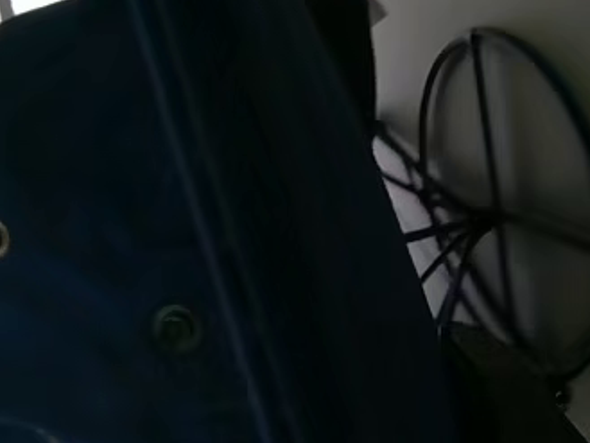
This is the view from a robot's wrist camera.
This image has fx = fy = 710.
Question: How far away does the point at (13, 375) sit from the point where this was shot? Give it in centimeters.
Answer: 13.8 cm

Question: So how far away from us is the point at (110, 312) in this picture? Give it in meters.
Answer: 0.135 m

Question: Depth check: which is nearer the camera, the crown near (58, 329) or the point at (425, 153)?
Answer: the crown near (58, 329)

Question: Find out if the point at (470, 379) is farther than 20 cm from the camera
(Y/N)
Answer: N

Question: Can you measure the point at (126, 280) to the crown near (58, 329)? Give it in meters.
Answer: 0.016 m

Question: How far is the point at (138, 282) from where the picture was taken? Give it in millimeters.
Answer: 135 mm

